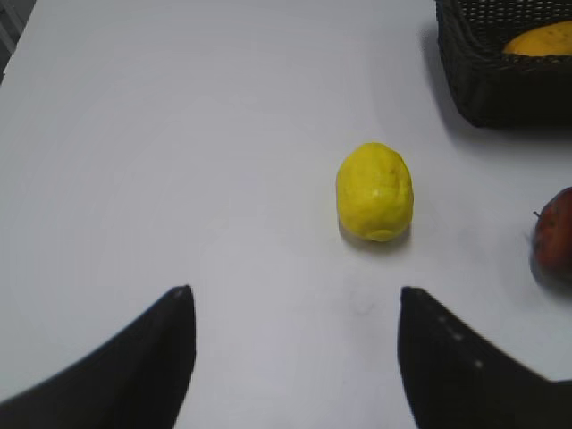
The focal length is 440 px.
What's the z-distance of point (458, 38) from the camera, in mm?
Roughly 356 millimeters

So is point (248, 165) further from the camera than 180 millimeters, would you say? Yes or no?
Yes

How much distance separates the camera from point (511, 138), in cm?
Roughly 40.8 centimeters

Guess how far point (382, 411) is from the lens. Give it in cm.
Roughly 28.1 centimeters

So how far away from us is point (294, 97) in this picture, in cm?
Roughly 46.6 centimeters

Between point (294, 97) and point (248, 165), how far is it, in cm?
Roughly 10.2 centimeters

